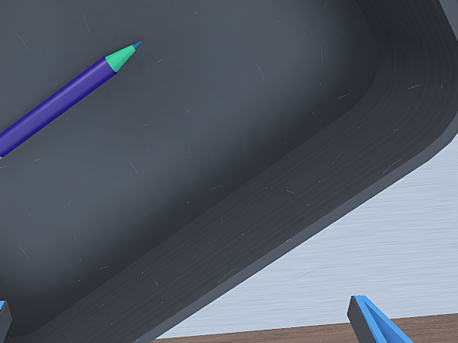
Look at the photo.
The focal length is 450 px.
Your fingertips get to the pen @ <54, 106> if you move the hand 53 millimeters left, 18 millimeters up and 101 millimeters forward.
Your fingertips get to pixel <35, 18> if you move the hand 59 millimeters left, 52 millimeters up and 114 millimeters forward.
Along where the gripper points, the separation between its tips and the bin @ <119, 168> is 108 millimeters.
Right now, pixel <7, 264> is 148 millimeters from the gripper tips.
